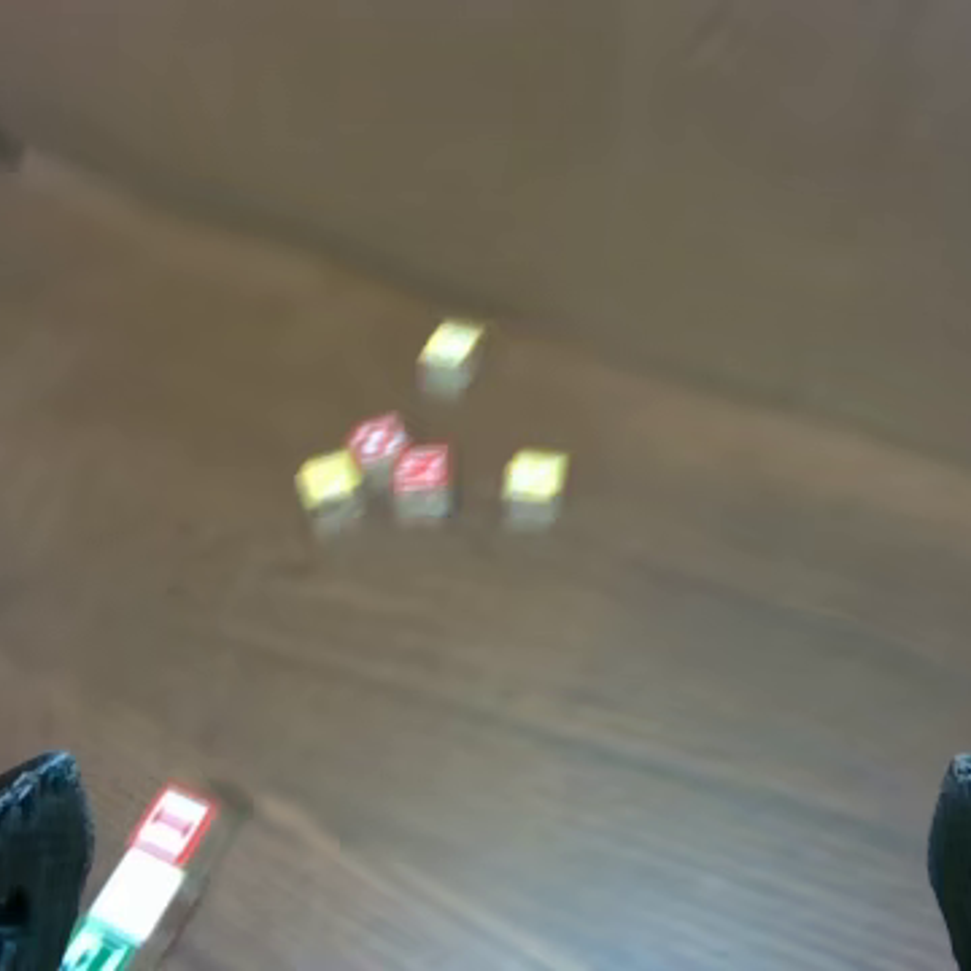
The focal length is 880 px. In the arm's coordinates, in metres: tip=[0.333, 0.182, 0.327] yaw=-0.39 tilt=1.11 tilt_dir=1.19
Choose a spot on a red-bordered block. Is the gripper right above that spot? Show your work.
Red-bordered block: pixel (168, 837)
Where the gripper would land: below the picture
Offset right in the picture ≈ -0.156 m
Offset up in the picture ≈ 0.090 m
Picture right, in the arm's axes = (cos(yaw), sin(yaw)) = (cos(-0.39), sin(-0.39)) = (0.925, -0.380)
Picture up, in the arm's axes = (-sin(yaw), cos(yaw)) = (0.380, 0.925)
Move = offset right * picture right + offset up * picture up = -0.156 * (0.925, -0.380) + 0.090 * (0.380, 0.925) = (-0.110, 0.143) m
New position = tip + move = (0.333, 0.182) + (-0.110, 0.143) = (0.223, 0.325) m
Length of the move = sqrt((-0.110)^2 + 0.143^2) = 0.180 m
Lined up (within 0.02 m)? 0.180 >= 0.02, so no
